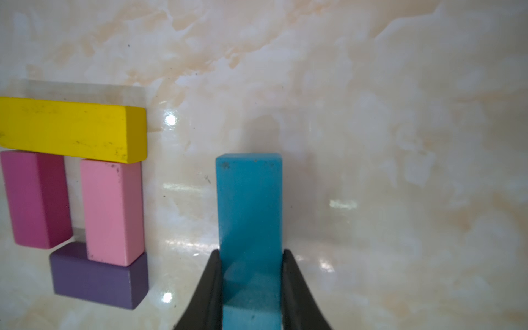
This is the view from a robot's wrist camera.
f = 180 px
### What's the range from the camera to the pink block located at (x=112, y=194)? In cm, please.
10.6 cm

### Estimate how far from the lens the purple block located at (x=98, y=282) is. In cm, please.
11.7 cm

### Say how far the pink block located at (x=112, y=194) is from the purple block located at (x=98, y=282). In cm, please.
5.8 cm

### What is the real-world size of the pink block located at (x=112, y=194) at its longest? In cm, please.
6.0 cm

